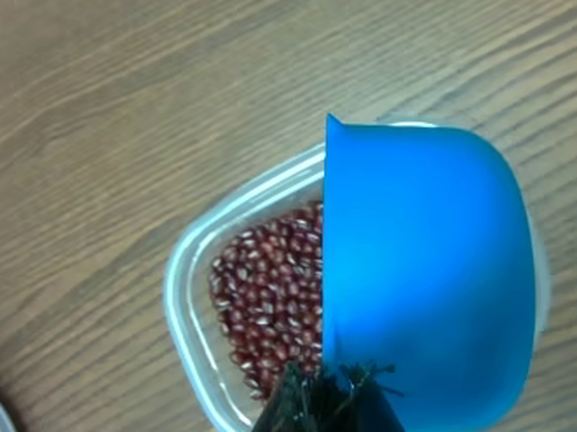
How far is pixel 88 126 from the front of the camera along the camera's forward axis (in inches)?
14.16

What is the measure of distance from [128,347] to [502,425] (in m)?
0.21

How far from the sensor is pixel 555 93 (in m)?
0.28

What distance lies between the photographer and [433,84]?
299 millimetres

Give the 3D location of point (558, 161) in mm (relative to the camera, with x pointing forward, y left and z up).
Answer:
(278, -139, 28)

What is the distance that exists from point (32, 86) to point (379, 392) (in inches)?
14.02

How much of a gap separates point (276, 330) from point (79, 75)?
211mm

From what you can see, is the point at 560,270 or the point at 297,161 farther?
the point at 560,270

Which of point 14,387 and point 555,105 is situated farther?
point 14,387

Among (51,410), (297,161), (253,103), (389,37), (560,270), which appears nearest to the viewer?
(297,161)

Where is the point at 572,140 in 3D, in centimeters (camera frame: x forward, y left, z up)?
(27.6, -14.6, 3.9)

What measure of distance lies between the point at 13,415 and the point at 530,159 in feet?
1.11

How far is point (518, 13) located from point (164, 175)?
21.9cm

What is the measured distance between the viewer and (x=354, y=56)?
31.2 cm

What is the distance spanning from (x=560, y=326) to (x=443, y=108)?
0.418ft

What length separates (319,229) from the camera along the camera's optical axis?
270mm

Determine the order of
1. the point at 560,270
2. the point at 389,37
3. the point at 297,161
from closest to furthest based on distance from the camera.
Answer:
1. the point at 297,161
2. the point at 560,270
3. the point at 389,37

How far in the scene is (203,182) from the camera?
335mm

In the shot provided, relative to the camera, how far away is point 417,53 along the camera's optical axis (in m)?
0.30

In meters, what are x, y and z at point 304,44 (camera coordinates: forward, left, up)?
(0.321, -0.010, 0.099)

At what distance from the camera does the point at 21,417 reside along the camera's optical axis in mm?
362

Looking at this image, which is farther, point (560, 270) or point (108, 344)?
point (108, 344)

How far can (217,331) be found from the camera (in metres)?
0.27
